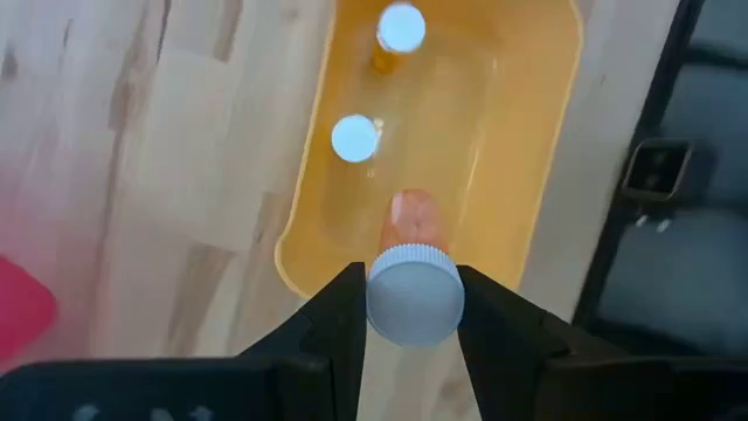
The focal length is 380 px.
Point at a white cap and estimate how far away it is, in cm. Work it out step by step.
Position in the image: (414, 285)
Edges: (414, 244), (414, 345)
Apparent span = 345 − 244 = 101 px
Physical span ≈ 2.6 cm
Distance from the camera = focal length × physical span ÷ apparent span = 380 × 2.6 ÷ 101 = 9.8 cm
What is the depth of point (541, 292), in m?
0.317
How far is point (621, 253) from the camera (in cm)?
32.2
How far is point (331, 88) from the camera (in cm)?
26.3
